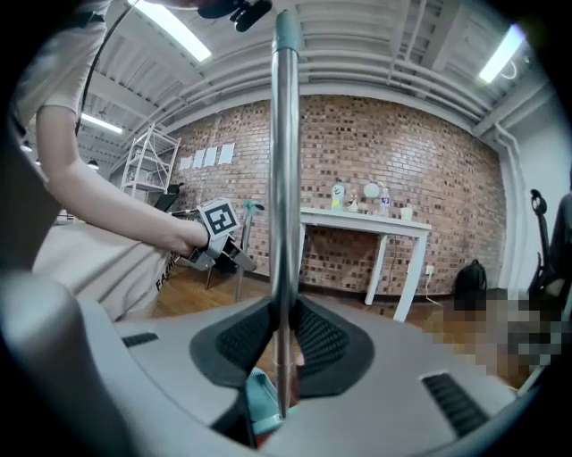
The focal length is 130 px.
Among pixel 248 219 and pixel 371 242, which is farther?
pixel 371 242

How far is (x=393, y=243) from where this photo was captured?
1.095m

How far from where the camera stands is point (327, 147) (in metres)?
1.280

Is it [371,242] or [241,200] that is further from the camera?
[241,200]

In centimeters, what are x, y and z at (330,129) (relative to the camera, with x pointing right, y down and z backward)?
(49.9, -108.2, -127.6)

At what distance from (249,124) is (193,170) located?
1.073m

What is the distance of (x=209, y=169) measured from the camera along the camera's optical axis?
1638 mm

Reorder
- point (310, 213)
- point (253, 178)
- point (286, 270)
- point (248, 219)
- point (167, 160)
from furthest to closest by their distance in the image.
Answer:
point (167, 160), point (253, 178), point (310, 213), point (248, 219), point (286, 270)

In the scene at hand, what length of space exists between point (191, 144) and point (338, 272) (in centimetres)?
283.8

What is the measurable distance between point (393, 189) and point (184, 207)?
8.755 feet

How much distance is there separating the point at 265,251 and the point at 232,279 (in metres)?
0.482

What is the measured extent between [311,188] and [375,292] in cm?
123.3

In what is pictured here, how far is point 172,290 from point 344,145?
2.138 metres

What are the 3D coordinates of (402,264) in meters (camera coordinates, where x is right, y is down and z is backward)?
(1.160, 0.379, -1.061)

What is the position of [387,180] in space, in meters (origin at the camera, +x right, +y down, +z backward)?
(1.022, -0.460, -1.125)

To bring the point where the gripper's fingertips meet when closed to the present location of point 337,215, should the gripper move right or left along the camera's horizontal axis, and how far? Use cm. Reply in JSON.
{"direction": "right", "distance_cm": 26.9}

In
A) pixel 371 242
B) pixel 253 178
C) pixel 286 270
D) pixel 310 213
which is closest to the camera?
pixel 286 270

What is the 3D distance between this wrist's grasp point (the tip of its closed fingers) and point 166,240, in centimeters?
23.8

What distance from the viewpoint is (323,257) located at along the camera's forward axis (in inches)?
49.51

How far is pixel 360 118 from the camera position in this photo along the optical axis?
3.910 feet

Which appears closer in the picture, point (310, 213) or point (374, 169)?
point (310, 213)

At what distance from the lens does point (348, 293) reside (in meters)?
1.177

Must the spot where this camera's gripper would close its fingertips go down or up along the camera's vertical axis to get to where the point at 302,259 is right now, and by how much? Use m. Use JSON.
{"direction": "down", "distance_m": 0.273}

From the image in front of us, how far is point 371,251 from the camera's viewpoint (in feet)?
3.762

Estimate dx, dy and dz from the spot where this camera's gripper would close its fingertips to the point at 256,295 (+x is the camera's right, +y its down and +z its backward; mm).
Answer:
(-254, 562, -993)

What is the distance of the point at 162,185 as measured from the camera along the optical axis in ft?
5.993

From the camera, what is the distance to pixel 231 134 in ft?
5.183
